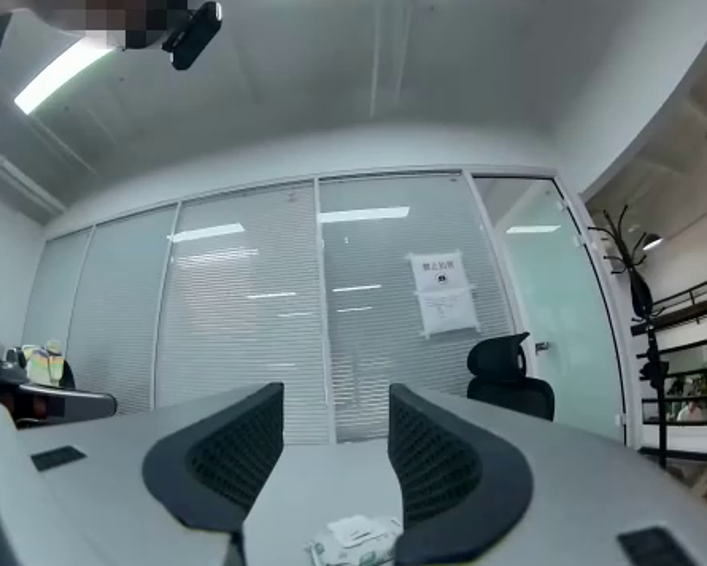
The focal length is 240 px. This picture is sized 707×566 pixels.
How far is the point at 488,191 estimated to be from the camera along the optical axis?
1.605 metres

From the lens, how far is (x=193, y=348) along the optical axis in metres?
1.226

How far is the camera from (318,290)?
1.339 metres

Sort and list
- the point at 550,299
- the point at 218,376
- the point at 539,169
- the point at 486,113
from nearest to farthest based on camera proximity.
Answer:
the point at 218,376, the point at 550,299, the point at 539,169, the point at 486,113

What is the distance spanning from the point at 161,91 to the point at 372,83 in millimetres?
2074

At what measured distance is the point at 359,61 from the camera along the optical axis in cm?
171.0

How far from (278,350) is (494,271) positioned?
52.62 inches

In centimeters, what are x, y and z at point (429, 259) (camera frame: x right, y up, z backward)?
(44.6, 13.2, -138.5)

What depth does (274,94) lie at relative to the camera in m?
1.889

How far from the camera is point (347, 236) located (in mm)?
1442

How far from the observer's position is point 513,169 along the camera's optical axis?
5.338 feet

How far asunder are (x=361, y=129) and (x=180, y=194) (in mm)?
1541

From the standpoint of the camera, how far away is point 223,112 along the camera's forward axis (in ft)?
6.144

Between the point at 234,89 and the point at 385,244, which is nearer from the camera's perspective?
the point at 385,244

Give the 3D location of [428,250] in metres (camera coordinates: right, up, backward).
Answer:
(0.446, 0.192, -1.411)

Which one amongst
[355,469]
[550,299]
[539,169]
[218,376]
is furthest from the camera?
[539,169]

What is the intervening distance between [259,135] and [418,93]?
152.0 centimetres

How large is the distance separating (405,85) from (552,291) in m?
2.173

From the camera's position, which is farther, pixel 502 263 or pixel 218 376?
pixel 502 263

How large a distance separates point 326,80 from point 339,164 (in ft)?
3.551

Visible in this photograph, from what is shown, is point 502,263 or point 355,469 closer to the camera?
point 355,469

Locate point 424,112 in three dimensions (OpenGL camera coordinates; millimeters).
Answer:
(646, 1475, -1806)

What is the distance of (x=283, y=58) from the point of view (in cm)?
160.2
